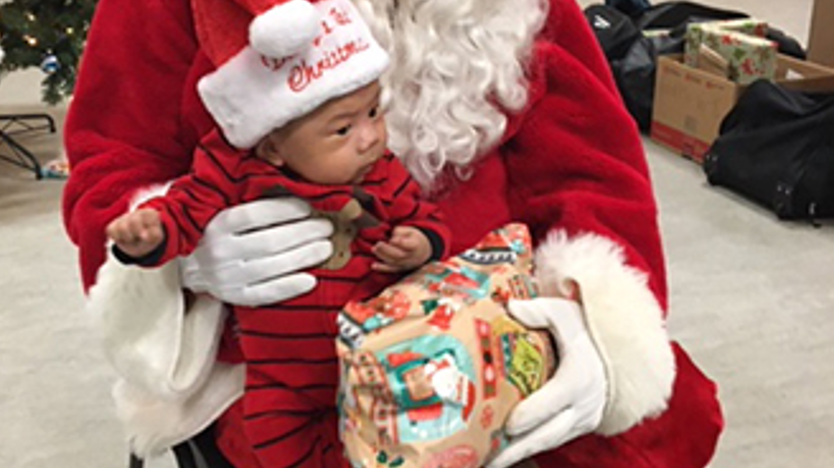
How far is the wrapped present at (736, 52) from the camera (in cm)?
347.1
